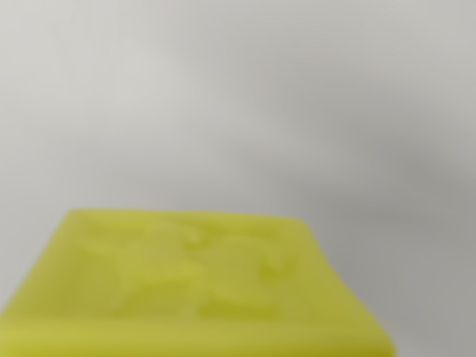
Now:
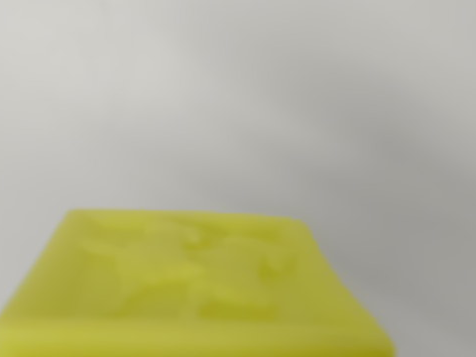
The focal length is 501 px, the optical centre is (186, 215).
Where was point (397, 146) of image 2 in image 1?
[445, 162]
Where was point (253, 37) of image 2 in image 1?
[269, 28]
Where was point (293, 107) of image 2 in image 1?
[317, 115]
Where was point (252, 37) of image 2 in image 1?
[268, 28]
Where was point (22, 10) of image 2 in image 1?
out of view
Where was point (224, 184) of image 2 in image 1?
[232, 209]
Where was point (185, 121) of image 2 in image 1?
[185, 132]
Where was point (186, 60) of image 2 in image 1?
[186, 58]
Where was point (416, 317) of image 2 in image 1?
out of view
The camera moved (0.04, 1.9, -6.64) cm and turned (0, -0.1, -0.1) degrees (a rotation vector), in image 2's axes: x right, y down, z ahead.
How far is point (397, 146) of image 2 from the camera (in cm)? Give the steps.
Same point in image 1: (445, 162)
Lens distortion: small
Corrected for the turn = (445, 162) rotated by (0, 0.1, 0.1) degrees = (446, 162)
Disparity in x = 446 − 397 = 49 px
Pixels from centre = 446 − 186 = 260 px
Depth = (focal length × move right − pixels from centre × move ahead) ÷ disparity = (501 × 0.04 − 260 × (-6.64)) ÷ 49 = (20.04 − (-1726.4)) ÷ 49 = 1746.44 ÷ 49 = 35.6 cm
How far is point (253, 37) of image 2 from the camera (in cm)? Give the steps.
Same point in image 1: (269, 28)
Lens distortion: small
Corrected for the turn = (269, 28) rotated by (0, 0.1, 0.1) degrees = (270, 28)
Disparity in x = 270 − 253 = 17 px
Pixels from centre = 270 − 186 = 84 px
Depth = (focal length × move right − pixels from centre × move ahead) ÷ disparity = (501 × 0.04 − 84 × (-6.64)) ÷ 17 = (20.04 − (-557.76)) ÷ 17 = 577.8 ÷ 17 = 34.0 cm
